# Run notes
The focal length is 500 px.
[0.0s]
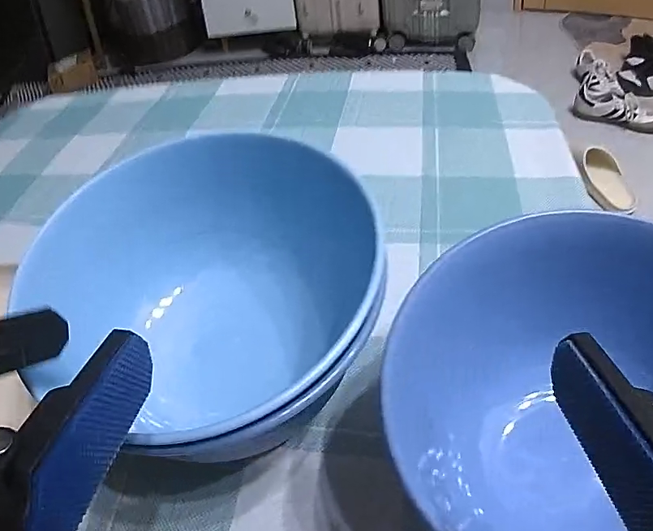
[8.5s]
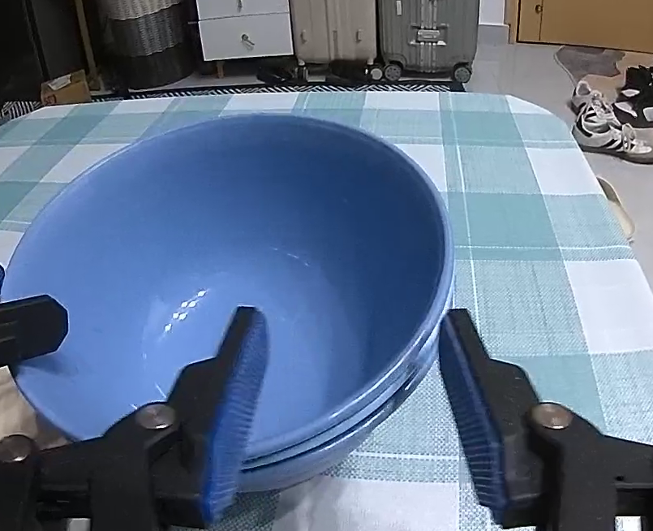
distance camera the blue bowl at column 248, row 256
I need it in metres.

Around 0.260m.

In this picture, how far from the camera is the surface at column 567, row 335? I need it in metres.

The surface at column 567, row 335 sits about 0.280m away.

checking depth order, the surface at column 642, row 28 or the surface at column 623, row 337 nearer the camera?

The surface at column 623, row 337 is closer to the camera.

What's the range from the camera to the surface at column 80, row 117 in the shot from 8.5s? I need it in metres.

Looks like 0.559m.

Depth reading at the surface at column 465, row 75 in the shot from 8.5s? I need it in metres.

Roughly 1.791m.

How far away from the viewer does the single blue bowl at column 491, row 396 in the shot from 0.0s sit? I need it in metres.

0.241m, roughly.

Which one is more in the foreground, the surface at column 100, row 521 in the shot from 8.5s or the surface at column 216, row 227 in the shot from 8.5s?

Going with the surface at column 100, row 521 in the shot from 8.5s.

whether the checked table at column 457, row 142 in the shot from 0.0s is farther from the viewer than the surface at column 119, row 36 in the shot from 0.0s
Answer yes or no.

no

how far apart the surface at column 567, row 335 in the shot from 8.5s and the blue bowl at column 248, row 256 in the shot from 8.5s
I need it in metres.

They're about 0.196m apart.

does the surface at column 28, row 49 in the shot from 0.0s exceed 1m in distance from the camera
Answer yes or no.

yes

